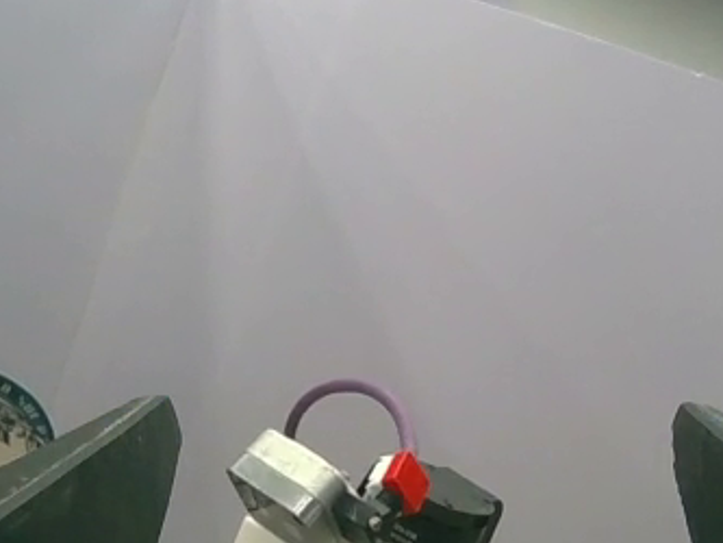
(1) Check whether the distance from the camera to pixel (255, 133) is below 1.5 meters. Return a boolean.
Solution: true
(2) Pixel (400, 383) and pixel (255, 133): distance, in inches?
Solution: approx. 14.5 inches
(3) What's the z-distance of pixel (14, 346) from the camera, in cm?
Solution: approx. 114.0 centimeters
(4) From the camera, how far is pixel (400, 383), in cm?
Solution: approx. 101.0 centimeters
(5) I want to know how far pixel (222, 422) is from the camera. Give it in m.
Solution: approx. 1.118 meters
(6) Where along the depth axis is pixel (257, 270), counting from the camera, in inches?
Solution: approx. 43.2 inches
